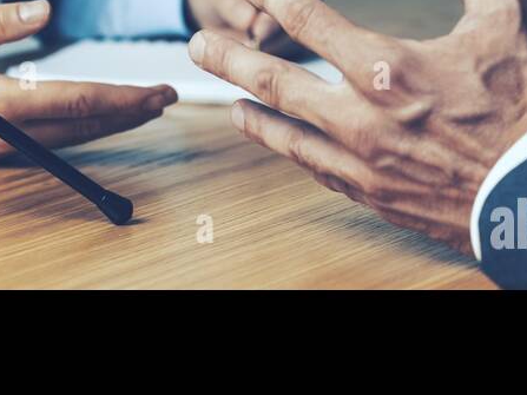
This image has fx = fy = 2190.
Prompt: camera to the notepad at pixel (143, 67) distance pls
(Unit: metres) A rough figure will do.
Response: 1.4 meters, roughly.

